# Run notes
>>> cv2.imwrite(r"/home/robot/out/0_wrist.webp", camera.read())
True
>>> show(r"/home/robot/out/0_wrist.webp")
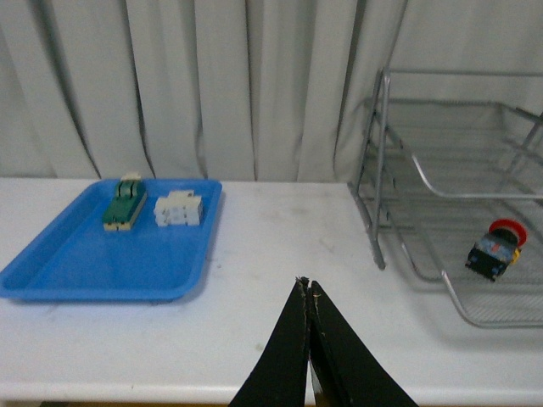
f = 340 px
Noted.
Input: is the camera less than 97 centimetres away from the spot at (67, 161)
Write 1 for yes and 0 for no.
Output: 1
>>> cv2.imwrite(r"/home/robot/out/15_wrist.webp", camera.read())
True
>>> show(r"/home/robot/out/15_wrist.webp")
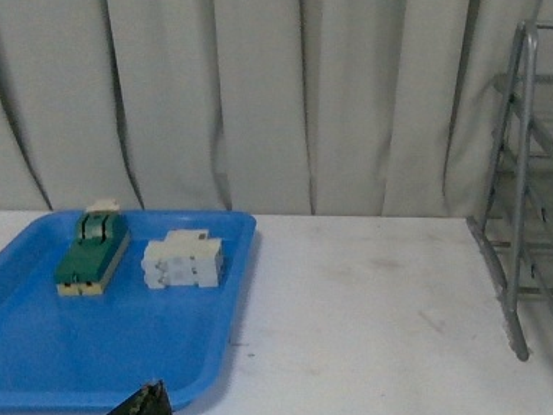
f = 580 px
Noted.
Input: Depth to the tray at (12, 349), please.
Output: 53.9 centimetres
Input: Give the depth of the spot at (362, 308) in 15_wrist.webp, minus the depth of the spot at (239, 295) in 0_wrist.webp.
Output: 10.7 centimetres
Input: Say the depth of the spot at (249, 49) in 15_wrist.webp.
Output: 64.1 centimetres
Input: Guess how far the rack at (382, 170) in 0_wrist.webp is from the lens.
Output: 49.1 centimetres
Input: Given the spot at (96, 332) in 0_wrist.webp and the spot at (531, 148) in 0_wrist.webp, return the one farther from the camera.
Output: The spot at (531, 148) in 0_wrist.webp
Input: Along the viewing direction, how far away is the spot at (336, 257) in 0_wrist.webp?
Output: 53.2 centimetres
